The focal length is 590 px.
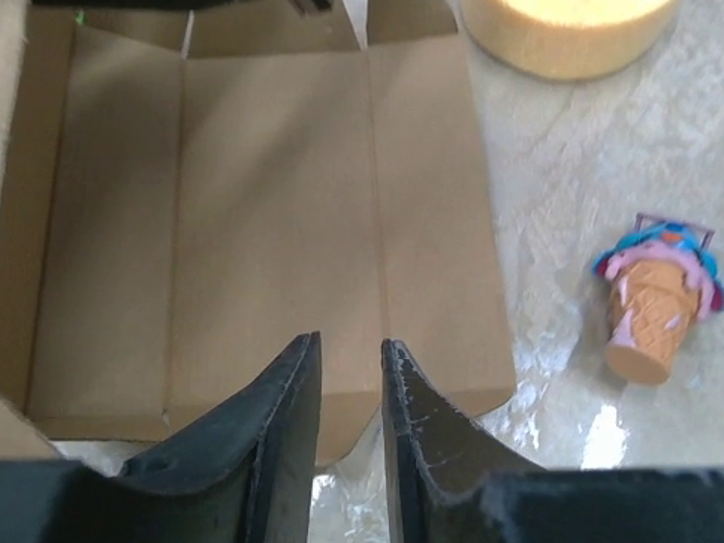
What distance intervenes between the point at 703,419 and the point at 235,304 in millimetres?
195

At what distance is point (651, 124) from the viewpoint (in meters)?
0.277

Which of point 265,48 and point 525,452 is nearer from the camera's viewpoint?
point 525,452

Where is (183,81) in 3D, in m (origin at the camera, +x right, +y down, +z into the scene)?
(-0.090, -0.096, 0.295)

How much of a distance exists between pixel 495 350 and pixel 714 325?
0.304 feet

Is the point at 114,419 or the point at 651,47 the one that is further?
the point at 651,47

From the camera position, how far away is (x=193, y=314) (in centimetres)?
25.1

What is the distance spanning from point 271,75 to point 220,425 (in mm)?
238

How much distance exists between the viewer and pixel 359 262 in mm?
255

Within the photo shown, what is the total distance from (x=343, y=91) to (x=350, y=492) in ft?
0.610

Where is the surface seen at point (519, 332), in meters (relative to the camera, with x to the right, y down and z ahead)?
(0.066, 0.026, 0.243)

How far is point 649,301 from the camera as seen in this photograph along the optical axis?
8.19 inches

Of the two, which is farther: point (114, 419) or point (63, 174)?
point (63, 174)

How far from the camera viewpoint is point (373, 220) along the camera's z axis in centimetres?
26.2

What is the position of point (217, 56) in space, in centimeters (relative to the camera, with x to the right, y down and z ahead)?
(-7.4, -11.0, 29.7)

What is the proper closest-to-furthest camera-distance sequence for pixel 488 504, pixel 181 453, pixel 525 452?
pixel 488 504
pixel 181 453
pixel 525 452

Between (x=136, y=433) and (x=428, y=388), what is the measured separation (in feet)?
0.543

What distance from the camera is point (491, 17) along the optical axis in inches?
11.10

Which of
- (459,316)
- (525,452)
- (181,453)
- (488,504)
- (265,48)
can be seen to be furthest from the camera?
(265,48)

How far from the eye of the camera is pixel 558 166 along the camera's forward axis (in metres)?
0.272

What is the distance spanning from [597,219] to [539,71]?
8.6 centimetres

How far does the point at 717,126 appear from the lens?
0.274 m

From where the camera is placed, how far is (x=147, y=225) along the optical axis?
269mm
